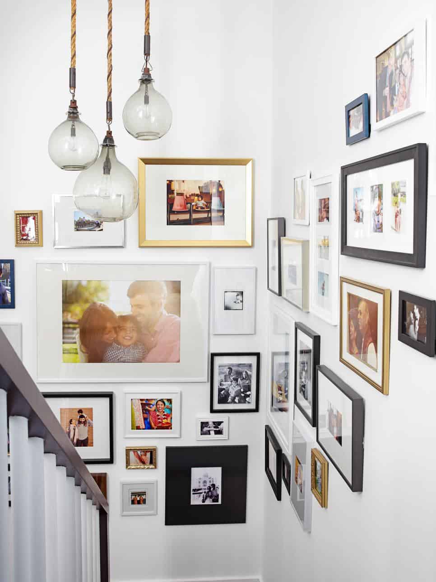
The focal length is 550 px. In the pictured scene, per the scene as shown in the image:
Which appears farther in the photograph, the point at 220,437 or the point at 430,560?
the point at 220,437

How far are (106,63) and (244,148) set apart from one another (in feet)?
2.39

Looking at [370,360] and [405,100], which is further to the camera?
[370,360]

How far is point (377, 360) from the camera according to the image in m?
1.20

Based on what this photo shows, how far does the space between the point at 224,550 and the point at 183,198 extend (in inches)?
67.7

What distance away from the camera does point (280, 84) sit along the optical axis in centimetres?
232

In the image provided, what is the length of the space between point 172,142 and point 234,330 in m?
0.92

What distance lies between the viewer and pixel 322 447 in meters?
1.63

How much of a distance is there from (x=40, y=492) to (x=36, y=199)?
6.12ft

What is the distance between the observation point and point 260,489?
2691 mm

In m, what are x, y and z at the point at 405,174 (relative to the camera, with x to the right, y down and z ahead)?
(0.35, -0.22, 1.03)

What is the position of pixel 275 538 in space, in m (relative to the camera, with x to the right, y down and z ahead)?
(0.25, 1.08, 2.39)

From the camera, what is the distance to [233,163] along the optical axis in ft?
8.25

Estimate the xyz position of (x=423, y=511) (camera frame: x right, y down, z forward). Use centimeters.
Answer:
(38, 40, 100)

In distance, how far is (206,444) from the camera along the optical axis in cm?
265

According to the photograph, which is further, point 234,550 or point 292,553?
point 234,550

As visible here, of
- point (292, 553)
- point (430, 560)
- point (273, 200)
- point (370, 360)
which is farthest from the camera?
point (273, 200)

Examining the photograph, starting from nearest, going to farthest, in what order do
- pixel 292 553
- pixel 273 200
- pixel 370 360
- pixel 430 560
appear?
pixel 430 560 < pixel 370 360 < pixel 292 553 < pixel 273 200

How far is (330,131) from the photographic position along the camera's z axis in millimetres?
1562

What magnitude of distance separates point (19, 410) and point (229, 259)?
73.2 inches

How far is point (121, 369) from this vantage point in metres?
2.57

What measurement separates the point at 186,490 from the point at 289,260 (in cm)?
133

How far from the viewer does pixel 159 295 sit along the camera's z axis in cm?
254
